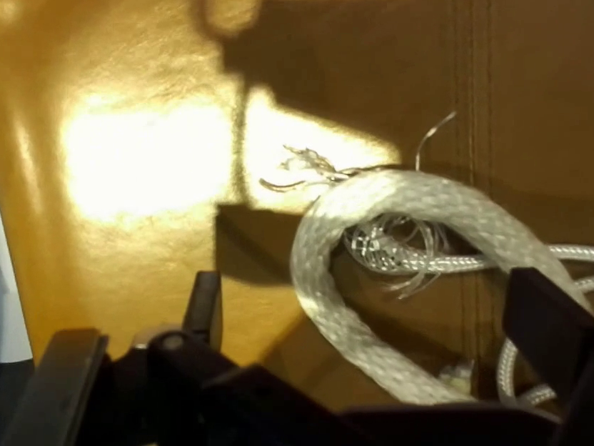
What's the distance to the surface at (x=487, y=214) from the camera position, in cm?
~20.2 centimetres.
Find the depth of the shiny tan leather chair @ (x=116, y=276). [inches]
~9.9 inches.
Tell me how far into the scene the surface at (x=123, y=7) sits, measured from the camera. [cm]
~22.8 centimetres.
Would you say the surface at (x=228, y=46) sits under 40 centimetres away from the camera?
Yep.
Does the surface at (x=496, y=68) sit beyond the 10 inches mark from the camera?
Nope.
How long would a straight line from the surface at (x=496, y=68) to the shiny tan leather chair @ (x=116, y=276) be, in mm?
~191 millimetres.
